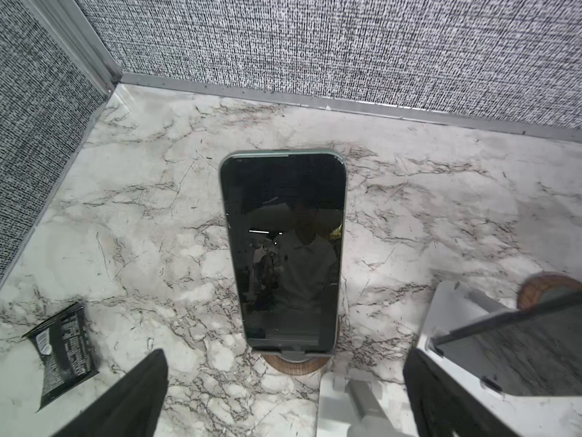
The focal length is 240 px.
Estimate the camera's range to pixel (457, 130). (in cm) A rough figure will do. 36cm
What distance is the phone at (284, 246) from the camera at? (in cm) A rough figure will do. 15cm
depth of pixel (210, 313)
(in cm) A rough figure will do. 27cm
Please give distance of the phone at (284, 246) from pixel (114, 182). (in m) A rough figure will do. 0.31m
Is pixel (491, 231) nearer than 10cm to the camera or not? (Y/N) N
